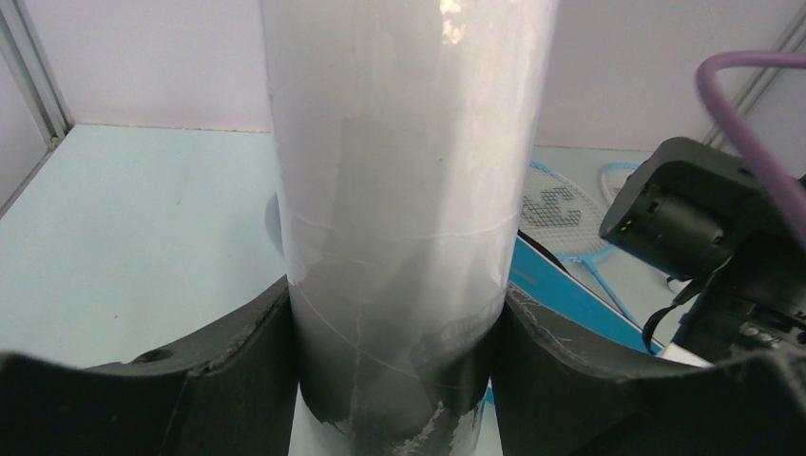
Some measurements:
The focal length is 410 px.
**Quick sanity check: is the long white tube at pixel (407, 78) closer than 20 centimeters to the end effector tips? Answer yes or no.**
Yes

